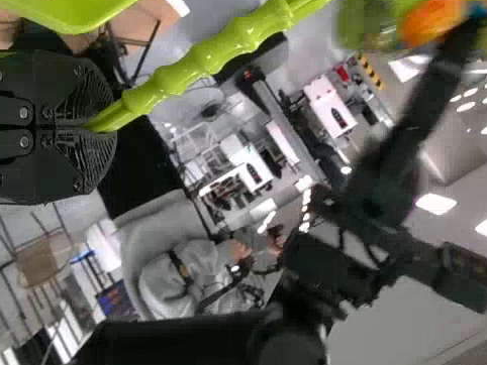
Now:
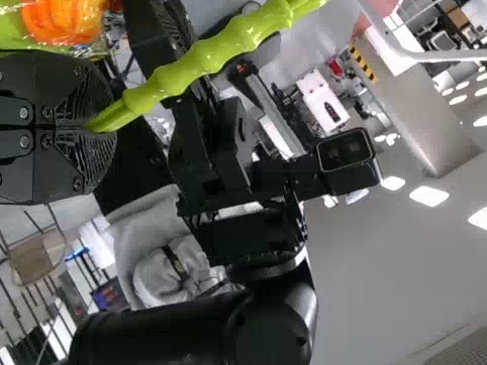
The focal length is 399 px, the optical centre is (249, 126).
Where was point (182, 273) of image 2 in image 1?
[186, 278]
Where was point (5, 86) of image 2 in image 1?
on the gripper
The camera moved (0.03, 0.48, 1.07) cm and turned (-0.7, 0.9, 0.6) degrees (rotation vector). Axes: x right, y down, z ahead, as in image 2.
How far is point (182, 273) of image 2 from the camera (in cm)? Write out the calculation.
In image 1: (186, 278)
Lens distortion: small
With the camera's turn undone = (186, 278) rotated by (0.7, -0.9, -0.6) degrees = (181, 274)
Shift in x = 181 − 182 = -1 px, too small to triangulate
Depth ≈ 126.0 cm
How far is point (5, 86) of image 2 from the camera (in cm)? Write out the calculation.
In image 1: it moves with the camera, so can't triangulate
Depth ≈ 13.6 cm
